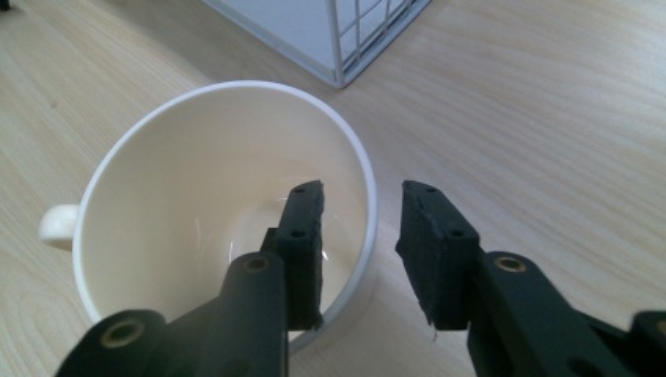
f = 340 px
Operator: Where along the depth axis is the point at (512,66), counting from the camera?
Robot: roughly 20.5 cm
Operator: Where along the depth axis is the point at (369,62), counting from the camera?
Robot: roughly 21.2 cm
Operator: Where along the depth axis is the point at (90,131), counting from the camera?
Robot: roughly 22.1 cm
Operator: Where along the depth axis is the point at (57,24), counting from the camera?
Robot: roughly 26.2 cm
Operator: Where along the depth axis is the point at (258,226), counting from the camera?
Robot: roughly 18.1 cm
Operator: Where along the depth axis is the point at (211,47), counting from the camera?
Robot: roughly 23.5 cm
